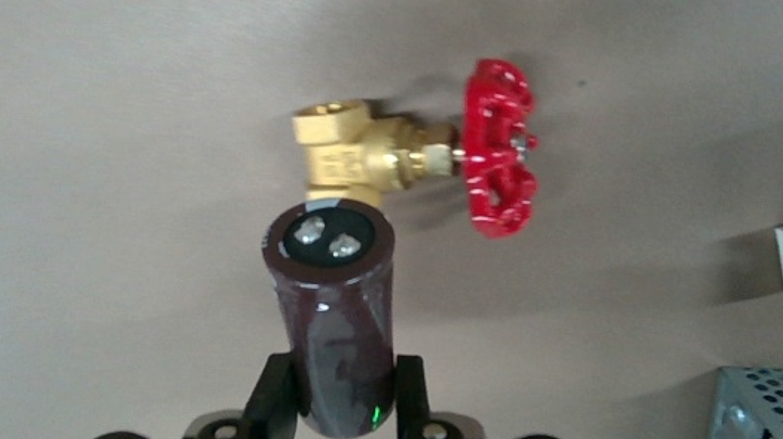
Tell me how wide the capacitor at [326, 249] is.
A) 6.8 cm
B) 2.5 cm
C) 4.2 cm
B)
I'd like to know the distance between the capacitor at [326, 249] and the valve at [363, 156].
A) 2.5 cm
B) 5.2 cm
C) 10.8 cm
B)
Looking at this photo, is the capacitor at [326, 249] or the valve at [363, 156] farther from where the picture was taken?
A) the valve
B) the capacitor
A)
